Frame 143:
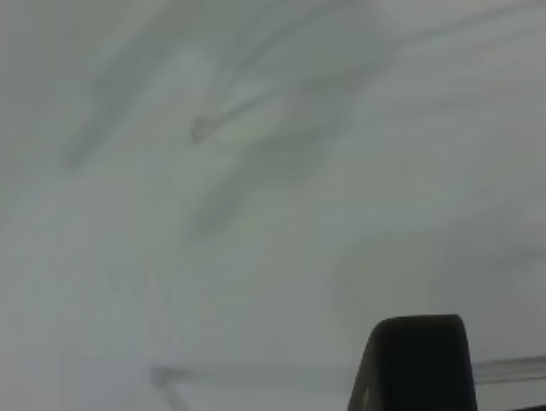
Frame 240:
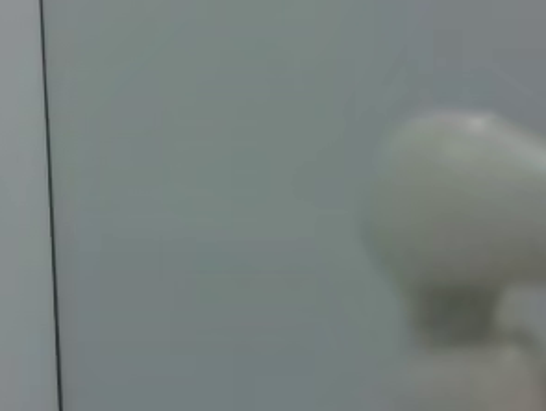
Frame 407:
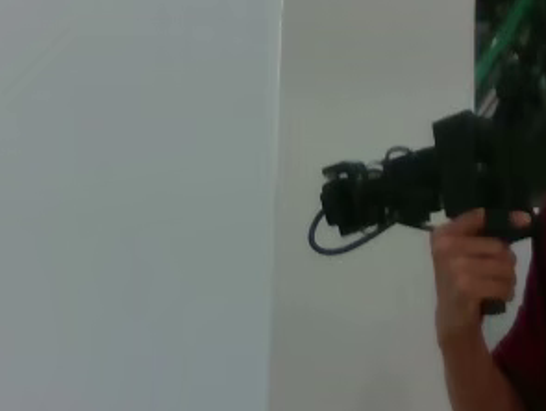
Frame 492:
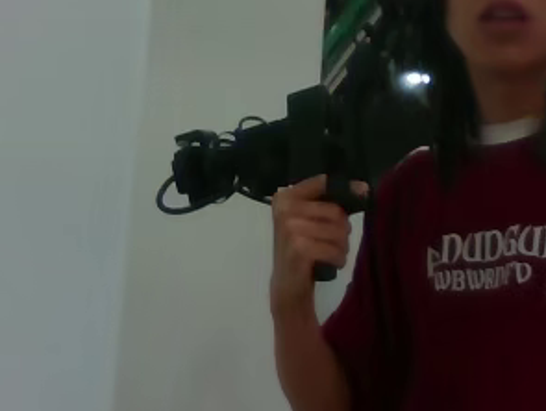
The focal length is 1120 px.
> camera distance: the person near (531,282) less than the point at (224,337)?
yes
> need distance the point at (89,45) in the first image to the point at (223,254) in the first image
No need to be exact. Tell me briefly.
I'd say 113 mm.
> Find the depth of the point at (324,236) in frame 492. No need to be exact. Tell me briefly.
Maybe 1041 mm.
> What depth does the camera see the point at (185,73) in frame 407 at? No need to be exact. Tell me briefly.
The depth is 846 mm.
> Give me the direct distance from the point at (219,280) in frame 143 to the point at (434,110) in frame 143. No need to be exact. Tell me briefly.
Around 83 mm, point to point.
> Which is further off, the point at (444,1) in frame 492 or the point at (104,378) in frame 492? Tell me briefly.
The point at (444,1) in frame 492, I'd say.
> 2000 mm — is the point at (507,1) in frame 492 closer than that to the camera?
yes
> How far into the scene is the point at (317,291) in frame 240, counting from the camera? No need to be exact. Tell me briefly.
Maybe 781 mm.
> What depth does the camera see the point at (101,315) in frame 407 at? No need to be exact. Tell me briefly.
Roughly 794 mm from the viewpoint.
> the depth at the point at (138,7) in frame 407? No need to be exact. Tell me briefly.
About 856 mm from the camera.
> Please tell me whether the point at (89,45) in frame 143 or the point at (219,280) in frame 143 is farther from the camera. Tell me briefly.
The point at (89,45) in frame 143 is deeper.
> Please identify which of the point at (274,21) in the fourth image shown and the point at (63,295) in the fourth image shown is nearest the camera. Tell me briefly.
The point at (63,295) in the fourth image shown is the nearer one.
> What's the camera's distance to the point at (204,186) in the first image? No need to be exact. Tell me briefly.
360 mm or so.
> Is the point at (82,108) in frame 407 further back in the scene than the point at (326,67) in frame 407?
no
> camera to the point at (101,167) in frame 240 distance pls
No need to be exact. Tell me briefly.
Depth: 807 mm.
